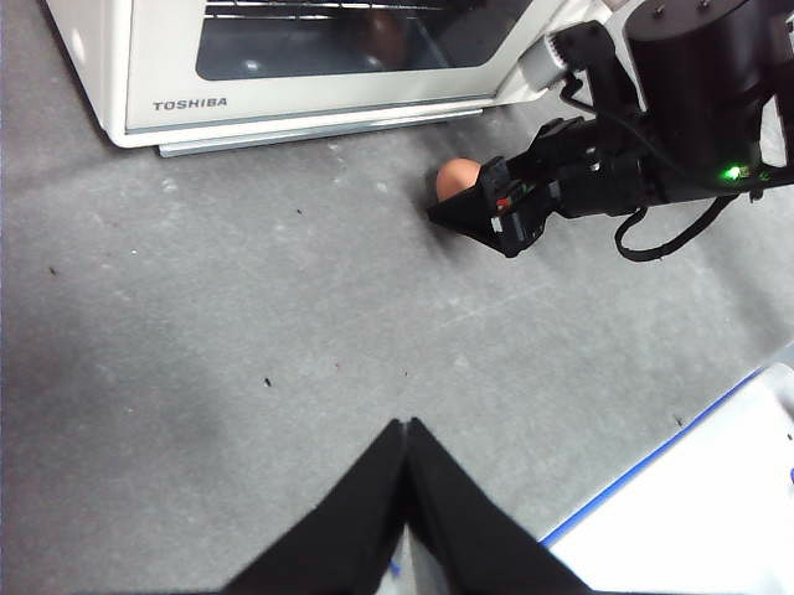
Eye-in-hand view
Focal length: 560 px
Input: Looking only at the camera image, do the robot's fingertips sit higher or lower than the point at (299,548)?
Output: higher
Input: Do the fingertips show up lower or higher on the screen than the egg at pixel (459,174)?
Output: lower
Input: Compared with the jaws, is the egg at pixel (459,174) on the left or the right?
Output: right
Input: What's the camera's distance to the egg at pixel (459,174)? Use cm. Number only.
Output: 42.1
